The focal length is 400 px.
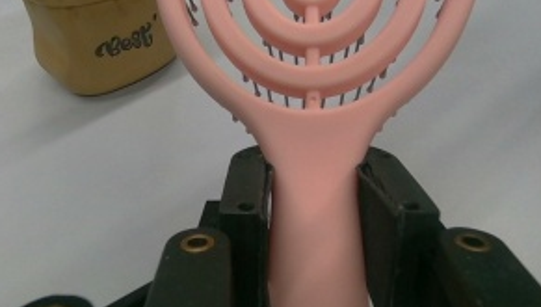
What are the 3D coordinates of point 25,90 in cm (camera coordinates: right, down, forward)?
(-15.1, -3.9, 24.6)

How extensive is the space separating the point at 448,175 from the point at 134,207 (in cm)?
16.2

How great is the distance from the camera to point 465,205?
0.662ft

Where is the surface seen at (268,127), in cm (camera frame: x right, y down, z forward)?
(0.0, -0.5, 8.3)

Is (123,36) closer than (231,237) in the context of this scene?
No

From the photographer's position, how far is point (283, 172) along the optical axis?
8.2 centimetres

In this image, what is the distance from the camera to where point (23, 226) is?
190mm

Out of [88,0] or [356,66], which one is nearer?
[356,66]

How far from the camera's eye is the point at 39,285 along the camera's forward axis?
0.568ft

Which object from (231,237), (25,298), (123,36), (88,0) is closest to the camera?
(231,237)

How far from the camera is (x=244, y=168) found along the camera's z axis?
0.278ft

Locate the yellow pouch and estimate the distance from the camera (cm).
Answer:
[92,17], 20.4 cm

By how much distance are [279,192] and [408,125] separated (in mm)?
172

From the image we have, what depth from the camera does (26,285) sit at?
0.568 ft

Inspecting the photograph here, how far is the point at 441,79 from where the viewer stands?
25.8cm

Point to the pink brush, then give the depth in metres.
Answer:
[318, 73], 0.082 metres

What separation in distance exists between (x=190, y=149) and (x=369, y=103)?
152 millimetres

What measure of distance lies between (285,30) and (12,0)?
31.2cm

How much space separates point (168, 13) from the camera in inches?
3.30
